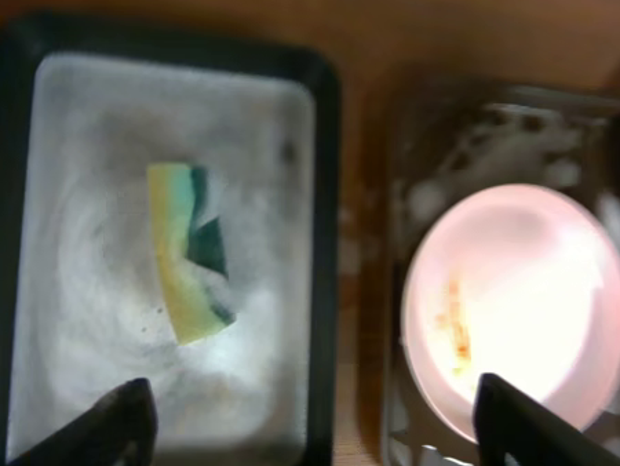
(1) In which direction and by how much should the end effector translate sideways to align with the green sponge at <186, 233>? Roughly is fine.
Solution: It comes to 7 centimetres left.
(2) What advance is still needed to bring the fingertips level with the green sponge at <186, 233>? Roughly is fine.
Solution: 14 centimetres.
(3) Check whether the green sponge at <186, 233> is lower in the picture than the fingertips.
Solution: No.
